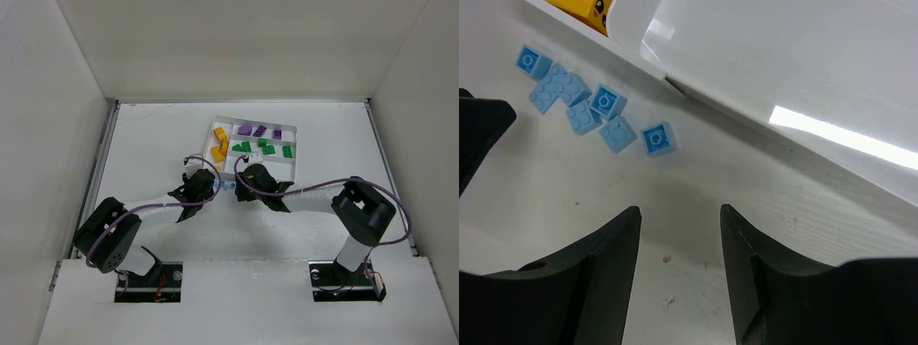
Query: I'd like the distance from the camera to the surface at (814, 154). Use millimetres.
Result: Approximately 151mm.
Query: How far is the tray located at (746, 79) from where the picture was taken? Use millimetres.
Result: Roughly 157mm.
Query: How much distance separates the camera from the blue bricks located at (586, 109)? Use millimetres.
Result: Roughly 174mm.
Query: Length of the straight line joining the blue bricks located at (586, 109) and the tray located at (746, 79)? Use millimetres.
Result: It comes to 97mm.
Query: What's the 3D distance the surface at (477, 230) to the surface at (687, 46)? Use millimetres.
Result: My estimate is 200mm.
Query: I need to know: is the surface at (902, 117) over 70mm from the camera? (yes/no)
Result: Yes.
Query: Compute the depth of the surface at (748, 68) in camera coordinates. Use millimetres.
Result: Roughly 156mm.
